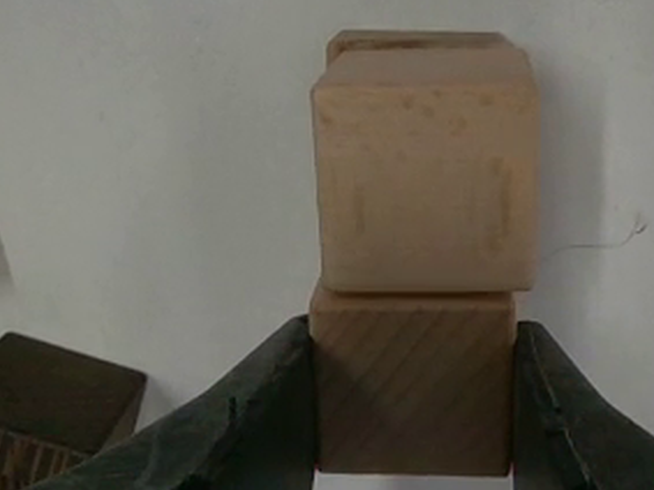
camera range to the darker tan cube located at (414,382) - 13.2 cm
the pale cube located at (421,167) distance from lens - 11.9 cm
pixel (384,84) vs pixel (95,375) nearer camera - Pixel (384,84)
viewer distance to pixel (461,68) - 12.5 cm
pixel (516,285) distance to camera - 12.4 cm
viewer distance to pixel (394,227) - 12.3 cm
pixel (292,169) range from camera - 17.1 cm
dist pixel (292,169) to the darker tan cube located at (414,382) - 5.5 cm
